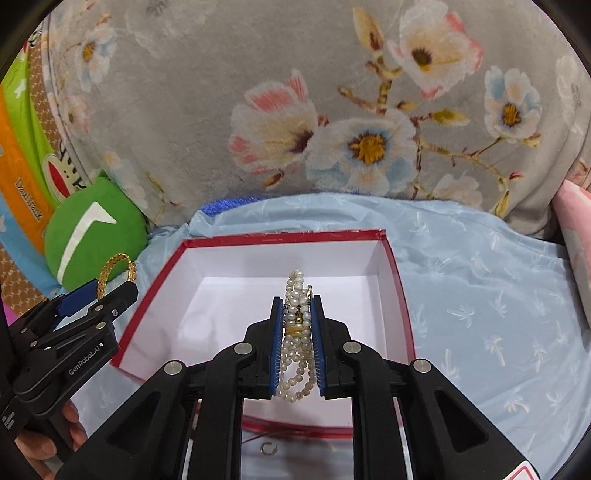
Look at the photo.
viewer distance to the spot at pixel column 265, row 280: 0.382 m
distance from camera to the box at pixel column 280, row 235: 0.328 m
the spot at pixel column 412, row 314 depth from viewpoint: 0.289 m
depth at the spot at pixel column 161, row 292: 0.299 m
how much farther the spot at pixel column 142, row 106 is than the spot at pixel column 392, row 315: 0.066 m
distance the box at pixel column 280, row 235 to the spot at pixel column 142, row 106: 0.392 m
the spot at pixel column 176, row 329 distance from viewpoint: 0.319 m
